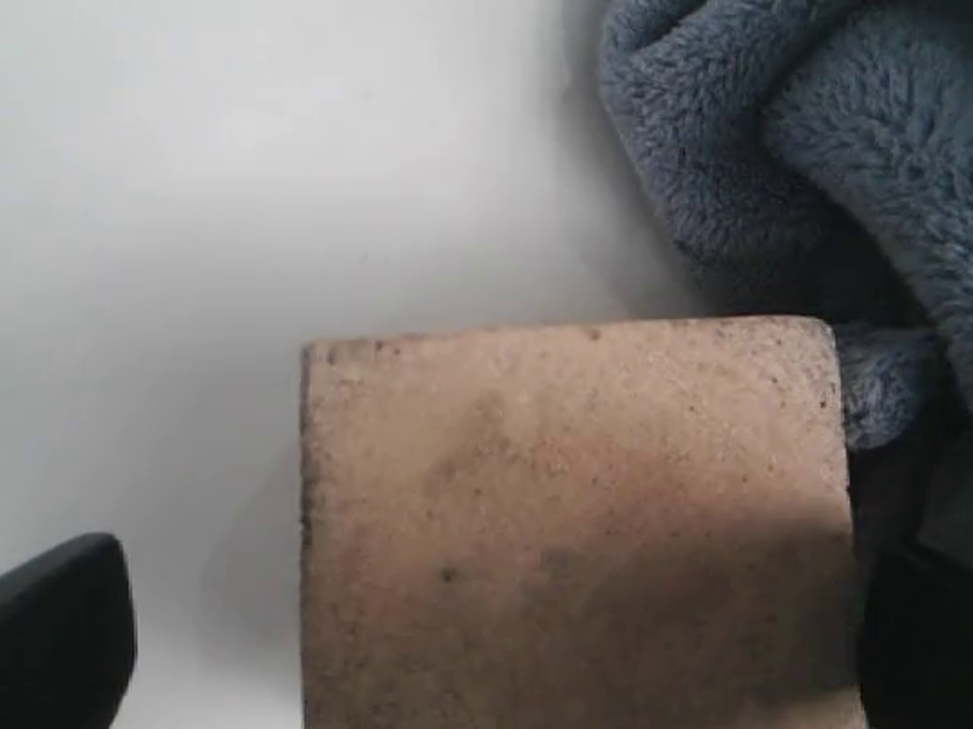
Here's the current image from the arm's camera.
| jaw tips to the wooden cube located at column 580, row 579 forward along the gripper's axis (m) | 0.006 |
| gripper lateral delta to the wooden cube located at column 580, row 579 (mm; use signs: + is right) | 12 |
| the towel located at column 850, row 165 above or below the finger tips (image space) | above |
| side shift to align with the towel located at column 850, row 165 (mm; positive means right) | 64 |
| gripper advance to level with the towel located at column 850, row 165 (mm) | 63 |
